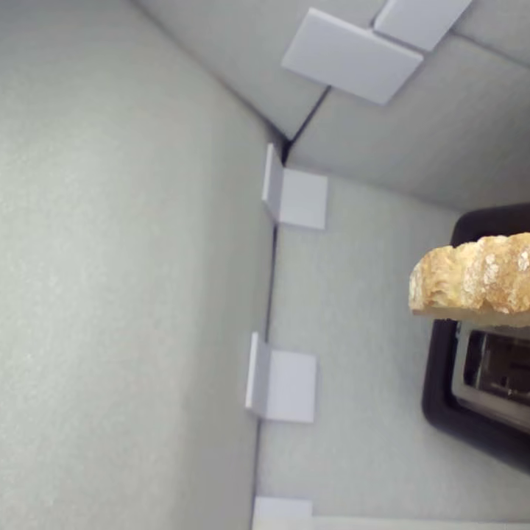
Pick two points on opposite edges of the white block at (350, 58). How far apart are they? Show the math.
Real size ≈ 12.1 cm
Endpoints: (294, 37), (406, 79)
Size in pixels = √((406 − 294)² + (79 − 37)²) = 120 px
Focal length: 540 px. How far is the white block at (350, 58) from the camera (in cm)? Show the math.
Depth = focal length × real size / size in pixels = 540 × 12.1 / 120 = 54.5 cm
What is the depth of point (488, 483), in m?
0.67
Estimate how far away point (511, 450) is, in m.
0.49
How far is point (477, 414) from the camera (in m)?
0.54
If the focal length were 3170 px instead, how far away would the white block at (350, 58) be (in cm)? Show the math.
Depth = focal length × real size / size in pixels = 3170 × 12.1 / 120 = 319.6 cm
